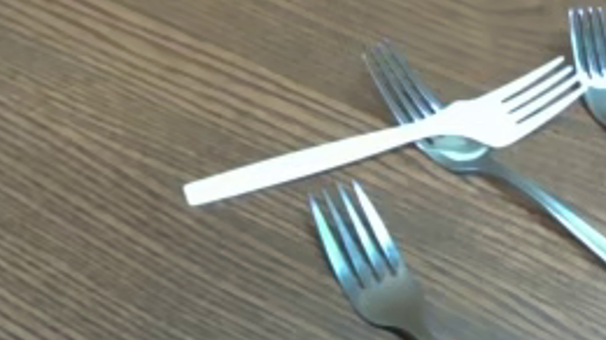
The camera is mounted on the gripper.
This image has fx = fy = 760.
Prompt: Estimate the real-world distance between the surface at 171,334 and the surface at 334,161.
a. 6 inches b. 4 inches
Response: b. 4 inches

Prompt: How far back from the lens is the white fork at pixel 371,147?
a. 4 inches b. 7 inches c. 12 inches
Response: c. 12 inches

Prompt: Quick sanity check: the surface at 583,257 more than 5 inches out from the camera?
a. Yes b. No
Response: a. Yes

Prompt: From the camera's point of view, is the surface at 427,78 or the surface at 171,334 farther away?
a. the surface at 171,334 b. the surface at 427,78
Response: b. the surface at 427,78

